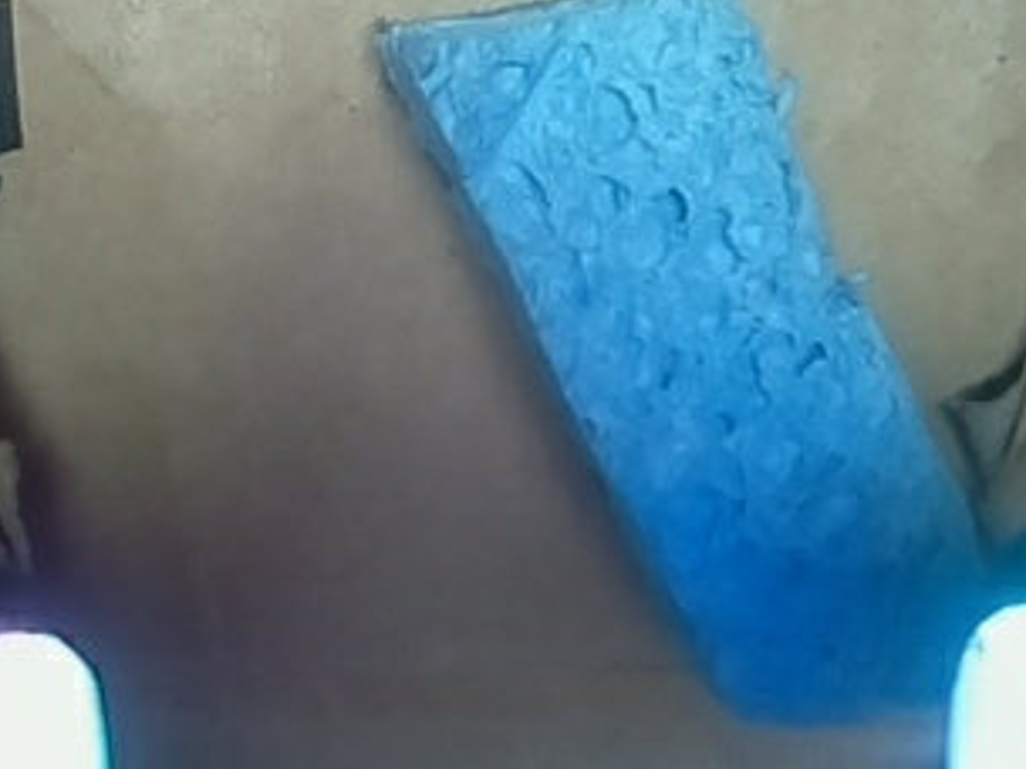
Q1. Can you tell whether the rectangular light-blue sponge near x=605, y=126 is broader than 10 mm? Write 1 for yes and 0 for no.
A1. 1

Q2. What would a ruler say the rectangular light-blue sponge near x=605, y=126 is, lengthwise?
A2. Approx. 0.064 m.

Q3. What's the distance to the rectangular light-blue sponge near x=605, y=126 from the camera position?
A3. Approx. 0.085 m.

